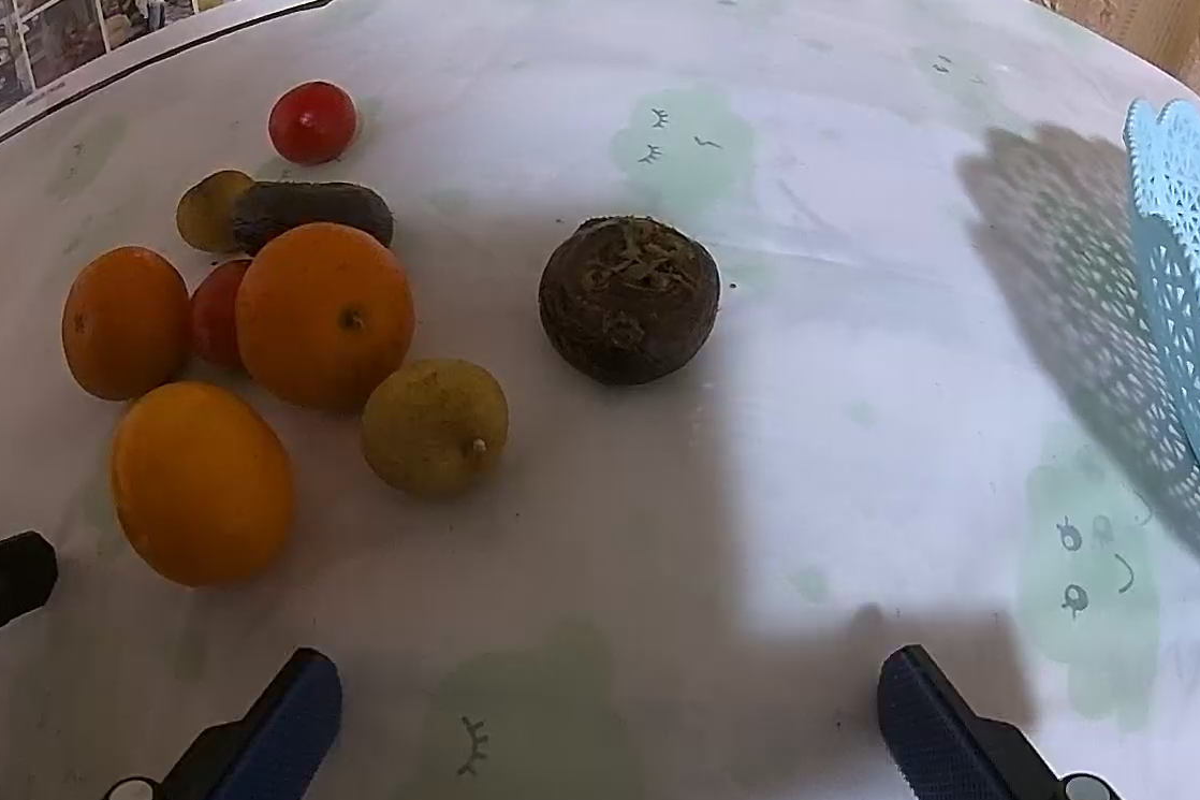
A pointer held at the dark round fruit at pixel (x=625, y=289) should indicate the red tomato at pixel (x=316, y=119). Which way in the image does it aim horizontally, left or right?

Left

To correct an aim that landed on the dark round fruit at pixel (x=625, y=289) when the red tomato at pixel (x=316, y=119) was the target, which way in the image should it move, left or right?

Left

After a quarter turn clockwise of the image, which of the dark round fruit at pixel (x=625, y=289) or the red tomato at pixel (x=316, y=119) lies closer to the left edge?

The dark round fruit

